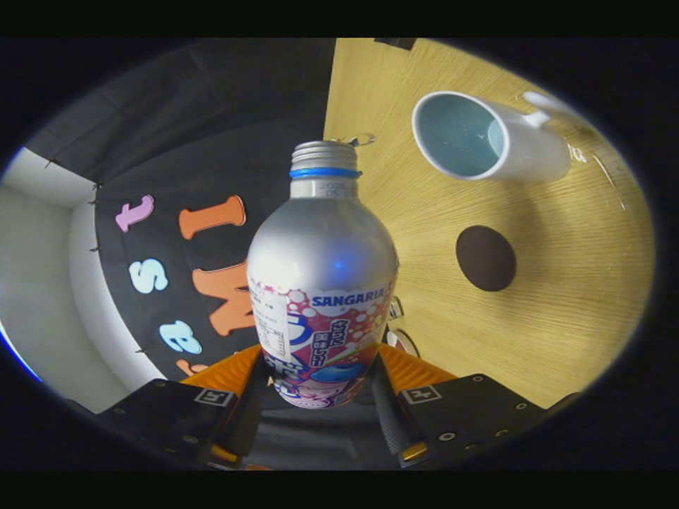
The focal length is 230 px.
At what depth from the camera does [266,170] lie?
0.690 meters

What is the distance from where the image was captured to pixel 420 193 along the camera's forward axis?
0.280m

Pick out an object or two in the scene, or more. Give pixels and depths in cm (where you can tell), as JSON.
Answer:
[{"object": "bottle", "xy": [320, 283], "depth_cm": 7.5}, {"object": "table", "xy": [559, 331]}, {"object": "cup", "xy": [474, 138]}, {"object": "coaster", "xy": [485, 257], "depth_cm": 20.5}]

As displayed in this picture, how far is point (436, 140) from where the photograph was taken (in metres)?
0.117

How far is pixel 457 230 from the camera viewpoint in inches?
9.35

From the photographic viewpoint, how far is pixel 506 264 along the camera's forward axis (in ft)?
0.578

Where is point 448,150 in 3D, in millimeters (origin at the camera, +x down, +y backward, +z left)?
(-74, -119, -70)

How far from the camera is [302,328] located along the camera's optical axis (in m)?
0.081

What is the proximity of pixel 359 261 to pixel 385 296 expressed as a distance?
0.072 feet

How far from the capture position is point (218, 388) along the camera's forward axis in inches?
2.94

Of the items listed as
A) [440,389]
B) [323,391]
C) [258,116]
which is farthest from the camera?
[258,116]

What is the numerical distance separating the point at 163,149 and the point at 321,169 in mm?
885

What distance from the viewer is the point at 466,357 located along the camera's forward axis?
27.9cm

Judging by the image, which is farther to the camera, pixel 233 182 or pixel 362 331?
pixel 233 182

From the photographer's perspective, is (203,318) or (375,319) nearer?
(375,319)

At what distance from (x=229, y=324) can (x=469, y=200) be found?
2.690 ft

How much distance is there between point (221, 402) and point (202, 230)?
757mm

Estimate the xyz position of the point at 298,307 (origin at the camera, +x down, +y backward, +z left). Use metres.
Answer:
(0.021, -0.078, 0.014)
